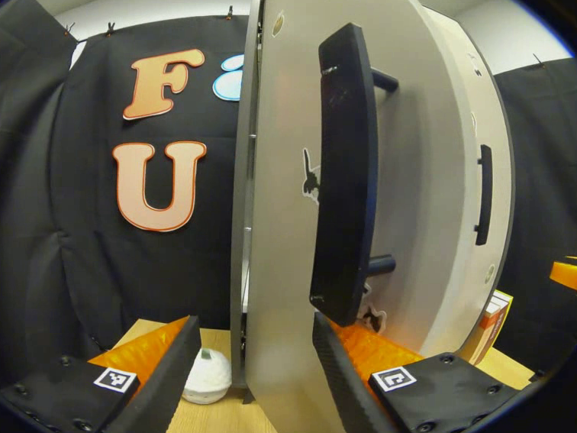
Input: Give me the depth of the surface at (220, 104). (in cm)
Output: 69.1 cm
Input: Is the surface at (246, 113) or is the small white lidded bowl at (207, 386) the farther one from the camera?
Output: The small white lidded bowl at (207, 386)
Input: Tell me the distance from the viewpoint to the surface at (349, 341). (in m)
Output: 0.109 m
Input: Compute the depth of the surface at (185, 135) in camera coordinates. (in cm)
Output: 68.1 cm
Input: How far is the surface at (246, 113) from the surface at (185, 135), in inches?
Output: 19.3 in
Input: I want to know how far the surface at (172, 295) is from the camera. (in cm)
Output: 75.8 cm
